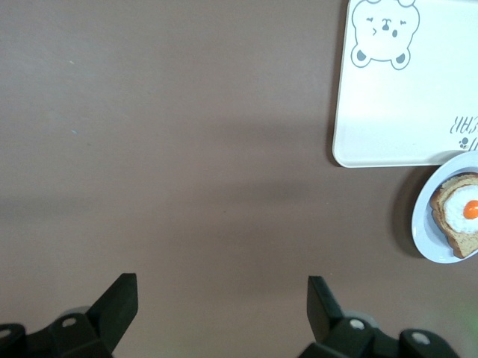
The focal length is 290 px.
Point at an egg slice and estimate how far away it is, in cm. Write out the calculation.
Pixel: (460, 206)
Endpoints: (460, 188), (460, 232)
Apparent size = 232 − 188 = 44 px
Physical size ≈ 8.2 cm
Distance = focal length × physical size / apparent size = 290 × 8.2 / 44 = 54.0 cm
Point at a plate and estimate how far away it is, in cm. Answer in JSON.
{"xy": [430, 240], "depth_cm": 53.4}
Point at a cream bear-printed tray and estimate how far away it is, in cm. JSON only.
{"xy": [407, 102], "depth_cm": 47.1}
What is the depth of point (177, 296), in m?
0.477
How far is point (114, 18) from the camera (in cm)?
35.2
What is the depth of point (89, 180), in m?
0.397
